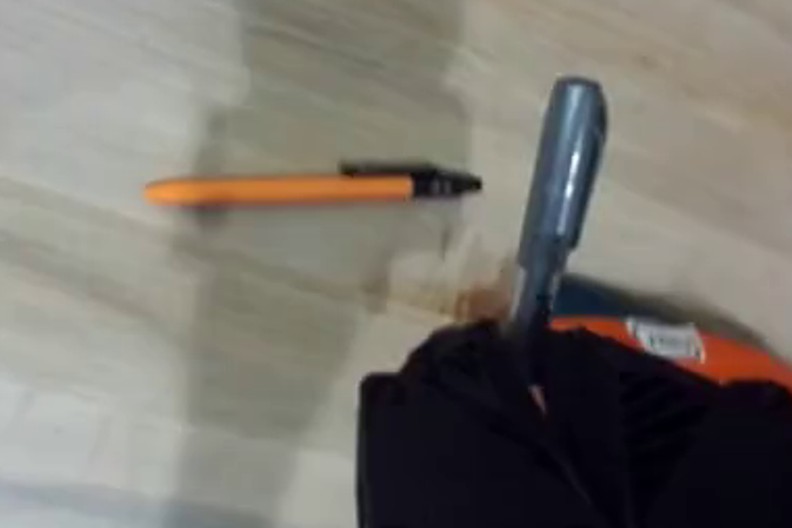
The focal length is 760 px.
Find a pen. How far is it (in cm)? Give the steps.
Position in the image: (368, 183)
Edges: (144, 189), (478, 178)
Apparent size = √((478 − 144)² + (189 − 178)²) = 334 px
Real size ≈ 14.6 cm
Distance from the camera = focal length × real size / apparent size = 760 × 14.6 / 334 = 33.2 cm
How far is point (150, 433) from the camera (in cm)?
36.3
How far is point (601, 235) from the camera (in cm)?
37.5
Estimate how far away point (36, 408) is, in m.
0.345
